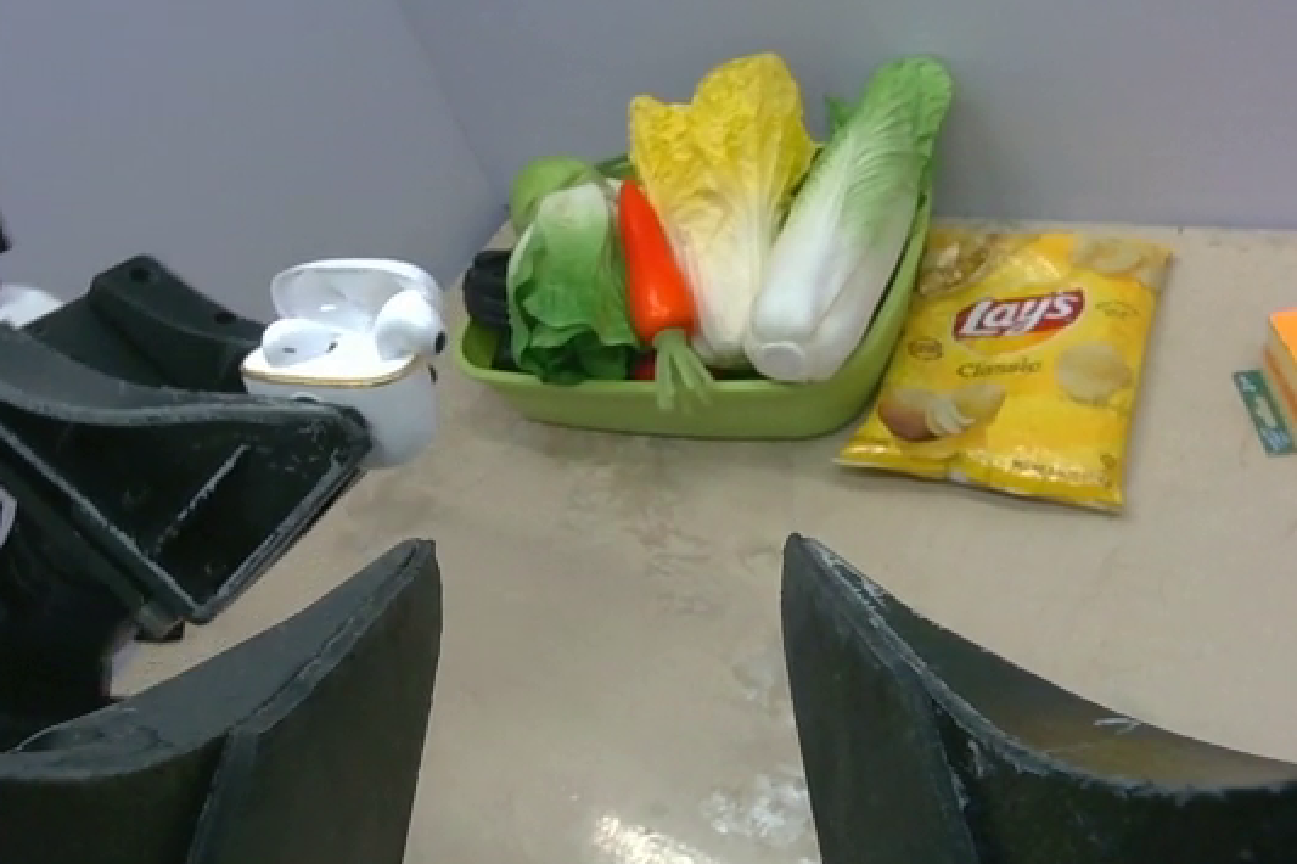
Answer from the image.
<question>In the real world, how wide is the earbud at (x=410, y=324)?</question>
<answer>0.016 meters.</answer>
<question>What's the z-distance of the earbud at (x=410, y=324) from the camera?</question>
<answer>0.231 meters.</answer>
